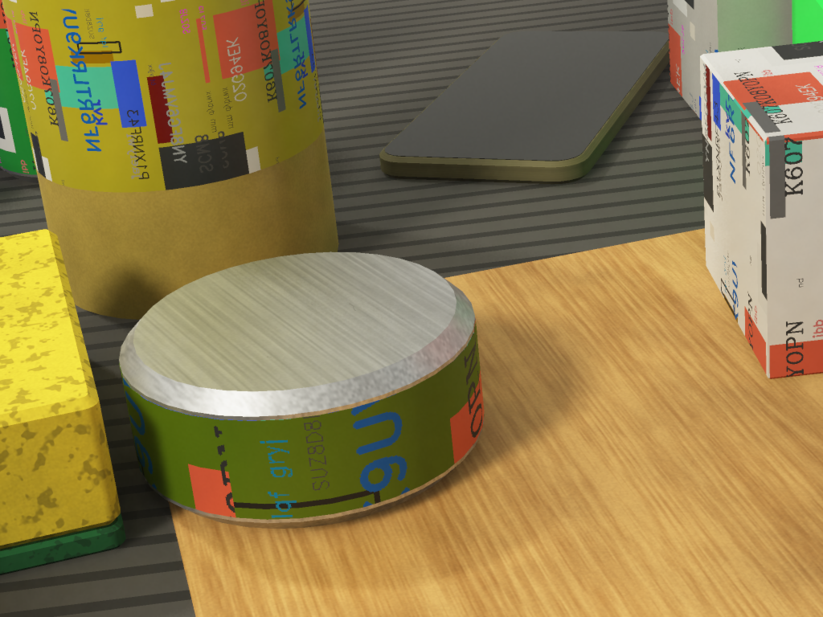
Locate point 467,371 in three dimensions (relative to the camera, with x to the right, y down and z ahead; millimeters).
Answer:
(13, 15, 396)

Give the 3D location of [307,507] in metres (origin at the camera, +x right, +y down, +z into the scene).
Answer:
(-0.023, 0.044, 0.380)

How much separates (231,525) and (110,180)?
13.4 centimetres

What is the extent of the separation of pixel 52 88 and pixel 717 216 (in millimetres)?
188

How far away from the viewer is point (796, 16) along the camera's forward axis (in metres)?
0.554

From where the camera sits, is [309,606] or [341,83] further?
[341,83]

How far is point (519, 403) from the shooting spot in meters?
0.430

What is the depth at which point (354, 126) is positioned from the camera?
2.119 ft

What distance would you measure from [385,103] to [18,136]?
0.143m

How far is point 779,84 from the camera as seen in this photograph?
0.437 m

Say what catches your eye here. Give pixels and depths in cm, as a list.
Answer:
- can [304, 389]: 37.2 cm

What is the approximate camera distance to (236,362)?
38.7cm

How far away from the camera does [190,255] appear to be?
49.2cm

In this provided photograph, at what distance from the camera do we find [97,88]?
0.473 m

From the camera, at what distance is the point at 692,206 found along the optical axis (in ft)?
1.770

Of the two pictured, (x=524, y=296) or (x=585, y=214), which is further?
(x=585, y=214)

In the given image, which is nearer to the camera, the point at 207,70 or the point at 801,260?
the point at 801,260

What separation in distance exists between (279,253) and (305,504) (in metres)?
0.138
